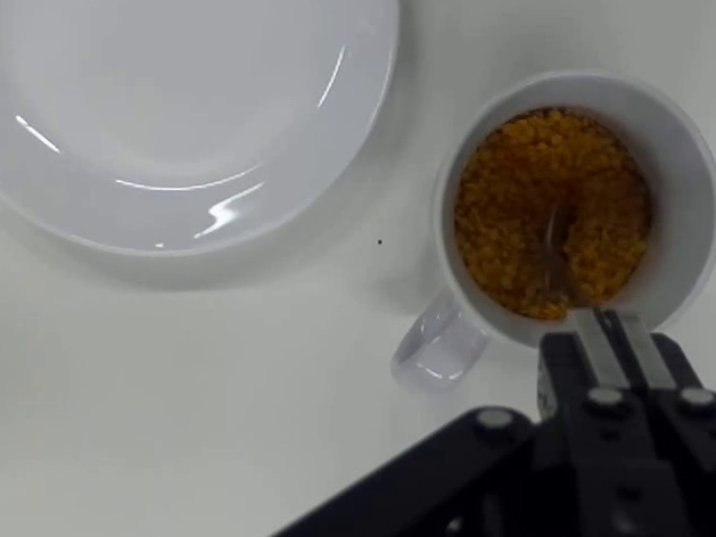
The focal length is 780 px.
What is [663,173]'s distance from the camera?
248mm

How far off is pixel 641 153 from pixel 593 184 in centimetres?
1.9

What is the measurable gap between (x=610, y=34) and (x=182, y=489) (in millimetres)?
265

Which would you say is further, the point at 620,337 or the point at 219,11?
the point at 219,11

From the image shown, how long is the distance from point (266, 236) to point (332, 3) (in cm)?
9.9

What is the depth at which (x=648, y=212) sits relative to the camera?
26.1cm

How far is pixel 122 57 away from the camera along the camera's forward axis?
0.330 metres

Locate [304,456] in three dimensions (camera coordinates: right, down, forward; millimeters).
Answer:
(-22, 81, 340)

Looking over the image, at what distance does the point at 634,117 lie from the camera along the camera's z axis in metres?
0.242

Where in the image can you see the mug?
(683,178)

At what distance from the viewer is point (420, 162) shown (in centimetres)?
32.6

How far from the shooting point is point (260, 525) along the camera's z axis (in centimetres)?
34.4

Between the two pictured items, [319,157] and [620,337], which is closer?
[620,337]

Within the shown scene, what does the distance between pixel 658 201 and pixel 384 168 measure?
118mm

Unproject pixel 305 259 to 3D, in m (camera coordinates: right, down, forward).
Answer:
(-0.021, -0.004, 0.333)

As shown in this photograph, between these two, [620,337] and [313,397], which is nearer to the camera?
[620,337]

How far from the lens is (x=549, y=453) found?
0.380ft

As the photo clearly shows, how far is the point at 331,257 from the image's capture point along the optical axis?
13.09 inches
